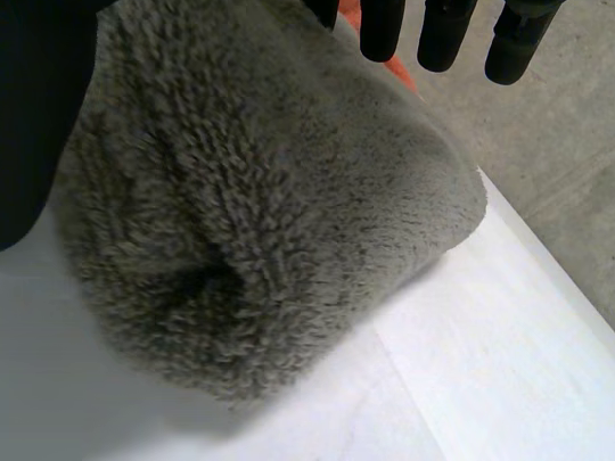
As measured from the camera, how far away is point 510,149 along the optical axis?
676 mm

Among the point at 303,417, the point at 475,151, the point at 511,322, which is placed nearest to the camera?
the point at 303,417

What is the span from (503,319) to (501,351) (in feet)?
0.133

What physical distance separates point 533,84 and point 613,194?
19.4 centimetres

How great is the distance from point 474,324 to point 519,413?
0.156 feet

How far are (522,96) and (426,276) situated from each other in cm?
55.0

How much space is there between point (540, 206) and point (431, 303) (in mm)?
504

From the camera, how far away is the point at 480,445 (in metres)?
0.172

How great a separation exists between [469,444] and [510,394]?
0.063m

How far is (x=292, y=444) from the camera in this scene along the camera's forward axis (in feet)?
0.383

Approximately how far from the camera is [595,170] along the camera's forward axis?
0.604 m

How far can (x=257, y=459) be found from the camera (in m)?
0.108

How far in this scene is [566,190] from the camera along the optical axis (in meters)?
0.623

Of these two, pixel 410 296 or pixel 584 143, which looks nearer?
pixel 410 296

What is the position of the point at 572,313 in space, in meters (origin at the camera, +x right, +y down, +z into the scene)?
(0.256, 0.080, 0.439)

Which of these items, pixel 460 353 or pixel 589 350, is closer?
pixel 460 353

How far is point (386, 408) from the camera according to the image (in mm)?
149

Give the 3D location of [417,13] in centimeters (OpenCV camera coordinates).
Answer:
(19.7, -39.0, 79.6)

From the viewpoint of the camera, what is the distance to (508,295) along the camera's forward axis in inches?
12.67

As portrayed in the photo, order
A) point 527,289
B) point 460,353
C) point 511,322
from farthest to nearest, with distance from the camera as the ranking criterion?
point 527,289 > point 511,322 > point 460,353

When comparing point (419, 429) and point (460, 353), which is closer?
point (419, 429)

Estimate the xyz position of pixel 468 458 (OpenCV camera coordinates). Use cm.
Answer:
(5.7, 8.1, 16.2)

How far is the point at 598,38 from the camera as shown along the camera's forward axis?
613 mm
